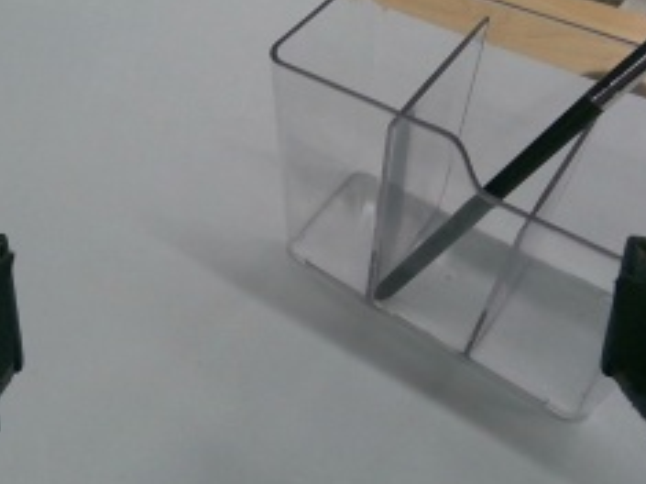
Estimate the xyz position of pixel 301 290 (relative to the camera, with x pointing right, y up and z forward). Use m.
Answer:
(-0.010, -0.020, 0.247)

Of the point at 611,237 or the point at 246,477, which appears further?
the point at 611,237

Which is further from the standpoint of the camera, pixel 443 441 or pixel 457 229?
pixel 443 441

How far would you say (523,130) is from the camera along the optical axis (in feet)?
0.710

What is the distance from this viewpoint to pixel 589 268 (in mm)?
158

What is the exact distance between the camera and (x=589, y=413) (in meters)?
0.214

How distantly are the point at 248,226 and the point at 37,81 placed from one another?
0.548 ft

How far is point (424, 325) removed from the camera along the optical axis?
231 millimetres

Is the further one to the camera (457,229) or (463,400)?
(463,400)

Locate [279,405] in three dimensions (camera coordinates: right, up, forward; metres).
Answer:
(-0.017, -0.059, 0.218)

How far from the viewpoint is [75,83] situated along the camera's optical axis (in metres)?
0.322

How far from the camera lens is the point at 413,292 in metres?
0.217

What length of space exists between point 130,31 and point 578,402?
1.002 ft

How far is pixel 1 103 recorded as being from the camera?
12.33 inches

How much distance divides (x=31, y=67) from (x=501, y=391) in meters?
0.301

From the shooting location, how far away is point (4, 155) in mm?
290

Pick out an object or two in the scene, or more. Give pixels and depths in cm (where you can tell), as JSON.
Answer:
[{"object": "thin black brush", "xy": [562, 125], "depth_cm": 18.2}, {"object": "organizer", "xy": [526, 204]}]

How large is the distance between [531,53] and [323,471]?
0.152 metres
